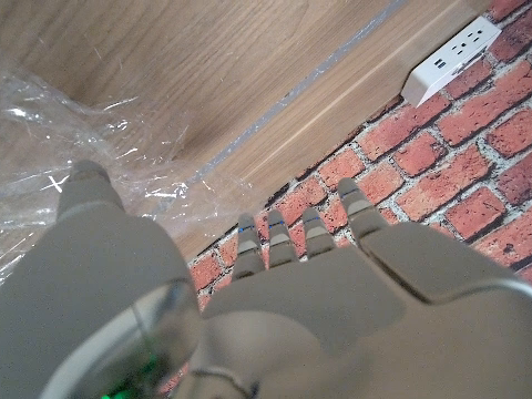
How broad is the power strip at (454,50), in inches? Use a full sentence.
The width across the power strip at (454,50) works out to 2.1 inches.
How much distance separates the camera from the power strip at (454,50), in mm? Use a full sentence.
From where the picture was taken, the power strip at (454,50) is about 434 millimeters away.
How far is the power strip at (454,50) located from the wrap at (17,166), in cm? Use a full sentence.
The real-world distance between the power strip at (454,50) and the wrap at (17,166) is approximately 63.6 centimeters.
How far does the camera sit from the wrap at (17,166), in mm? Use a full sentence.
From the viewpoint of this photo, the wrap at (17,166) is 181 millimeters away.
